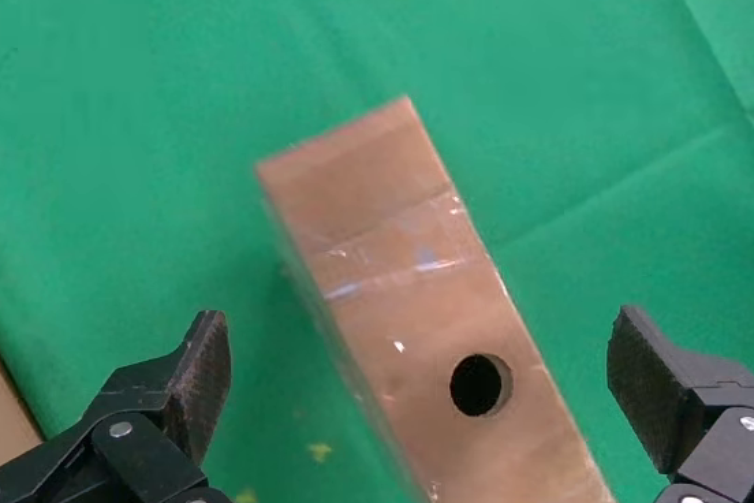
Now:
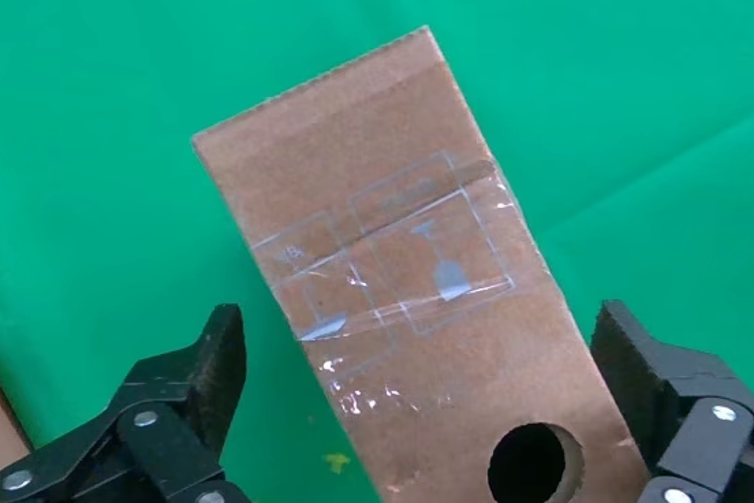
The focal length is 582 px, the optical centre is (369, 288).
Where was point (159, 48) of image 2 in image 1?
[168, 93]
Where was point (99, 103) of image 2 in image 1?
[115, 139]
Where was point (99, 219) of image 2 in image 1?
[113, 238]
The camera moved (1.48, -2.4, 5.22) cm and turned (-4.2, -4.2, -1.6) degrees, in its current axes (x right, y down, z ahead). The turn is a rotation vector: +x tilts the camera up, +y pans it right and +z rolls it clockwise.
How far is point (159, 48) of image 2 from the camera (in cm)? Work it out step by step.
In image 1: (168, 93)
Lens distortion: small
With the camera's turn undone = (168, 93) rotated by (4.2, 4.2, 1.6) degrees = (216, 44)
Parallax in x = 216 - 159 = 57 px
Pixels from centre = 216 - 369 = -153 px
Depth = (focal length × move right - pixels from centre × move ahead) / parallax = (582 × 1.48 - (-153) × 5.22) / 57 = (861.36 - (-798.66)) / 57 = 1660.02 / 57 = 29.1 cm
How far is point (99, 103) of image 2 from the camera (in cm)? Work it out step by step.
In image 1: (115, 139)
Lens distortion: small
With the camera's turn undone = (115, 139) rotated by (4.2, 4.2, 1.6) degrees = (164, 91)
Parallax in x = 164 - 99 = 65 px
Pixels from centre = 164 - 369 = -205 px
Depth = (focal length × move right - pixels from centre × move ahead) / parallax = (582 × 1.48 - (-205) × 5.22) / 65 = (861.36 - (-1070.1)) / 65 = 1931.46 / 65 = 29.7 cm
